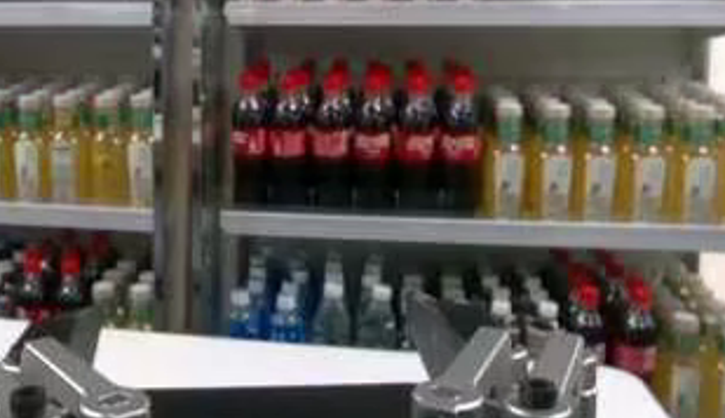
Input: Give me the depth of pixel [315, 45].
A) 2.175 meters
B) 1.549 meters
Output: B) 1.549 meters
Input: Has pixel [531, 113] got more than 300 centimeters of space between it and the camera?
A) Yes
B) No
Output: B) No
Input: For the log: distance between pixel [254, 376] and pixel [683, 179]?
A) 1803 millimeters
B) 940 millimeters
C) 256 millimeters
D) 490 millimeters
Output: B) 940 millimeters
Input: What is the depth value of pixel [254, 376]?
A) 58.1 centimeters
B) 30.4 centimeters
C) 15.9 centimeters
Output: A) 58.1 centimeters
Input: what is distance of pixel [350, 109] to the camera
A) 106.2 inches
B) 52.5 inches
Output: B) 52.5 inches
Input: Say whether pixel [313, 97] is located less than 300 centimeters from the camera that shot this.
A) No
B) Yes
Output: B) Yes
